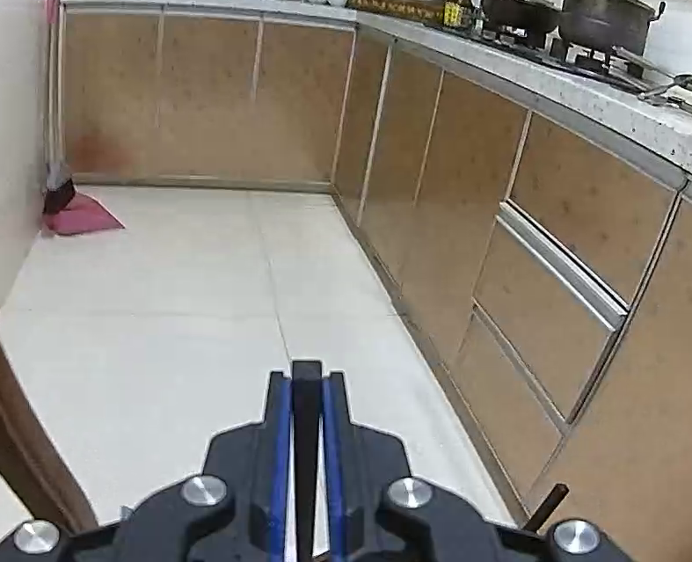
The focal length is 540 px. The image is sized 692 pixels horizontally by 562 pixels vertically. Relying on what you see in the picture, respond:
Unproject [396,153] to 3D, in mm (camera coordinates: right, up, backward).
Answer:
(158, 387, -1614)

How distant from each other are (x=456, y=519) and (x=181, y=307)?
1.47 m

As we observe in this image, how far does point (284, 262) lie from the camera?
5.829 feet

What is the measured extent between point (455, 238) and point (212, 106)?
119.2 centimetres

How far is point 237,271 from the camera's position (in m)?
1.68

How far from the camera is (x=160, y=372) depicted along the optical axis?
1228 millimetres

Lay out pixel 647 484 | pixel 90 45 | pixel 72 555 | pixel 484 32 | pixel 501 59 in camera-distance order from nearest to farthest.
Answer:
pixel 72 555, pixel 647 484, pixel 501 59, pixel 484 32, pixel 90 45

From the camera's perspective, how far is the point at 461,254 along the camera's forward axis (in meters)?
1.26

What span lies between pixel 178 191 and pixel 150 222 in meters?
0.31

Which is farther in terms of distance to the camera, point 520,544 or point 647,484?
point 647,484

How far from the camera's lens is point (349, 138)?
2046mm

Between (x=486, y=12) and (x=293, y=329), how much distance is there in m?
1.10

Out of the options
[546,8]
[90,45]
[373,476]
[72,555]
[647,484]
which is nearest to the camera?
[72,555]

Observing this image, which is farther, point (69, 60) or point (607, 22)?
point (69, 60)

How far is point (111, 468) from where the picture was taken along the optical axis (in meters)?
0.96

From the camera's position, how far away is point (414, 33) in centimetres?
143.4

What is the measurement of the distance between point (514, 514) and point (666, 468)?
1.422 feet

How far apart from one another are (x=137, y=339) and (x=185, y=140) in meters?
1.02

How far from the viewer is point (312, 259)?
6.017ft

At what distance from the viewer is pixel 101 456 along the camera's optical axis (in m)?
0.98

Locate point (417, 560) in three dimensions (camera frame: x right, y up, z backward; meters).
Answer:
(0.011, -0.042, -0.073)

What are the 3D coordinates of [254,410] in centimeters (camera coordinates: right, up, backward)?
(-20.4, -29.5, -119.4)
